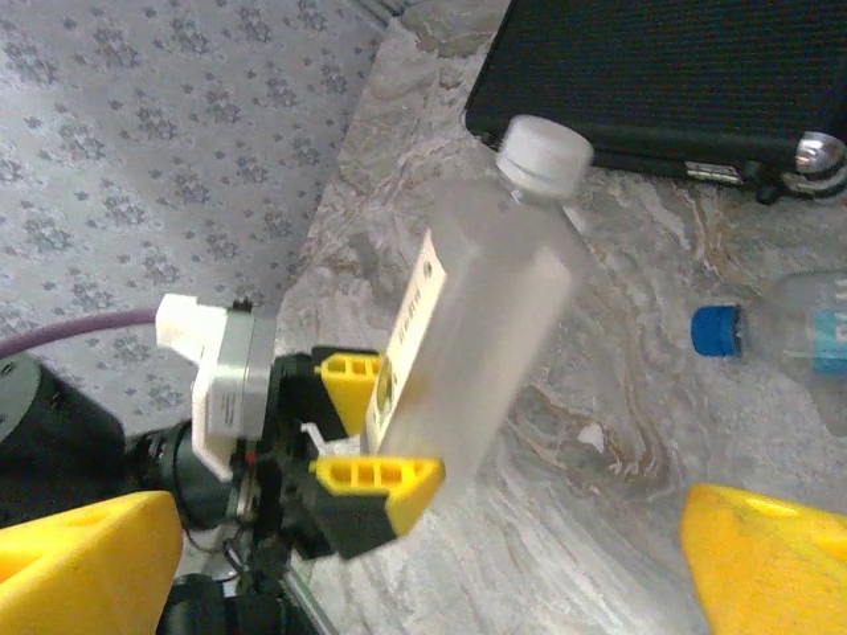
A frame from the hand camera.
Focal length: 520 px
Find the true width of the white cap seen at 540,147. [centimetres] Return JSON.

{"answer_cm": 3.1}

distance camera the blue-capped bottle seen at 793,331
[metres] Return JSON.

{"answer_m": 0.258}

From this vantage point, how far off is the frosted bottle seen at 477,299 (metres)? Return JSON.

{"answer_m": 0.196}

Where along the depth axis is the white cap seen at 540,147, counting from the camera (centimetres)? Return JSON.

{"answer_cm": 17.8}

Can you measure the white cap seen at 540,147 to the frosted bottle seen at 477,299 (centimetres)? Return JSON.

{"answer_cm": 5.9}

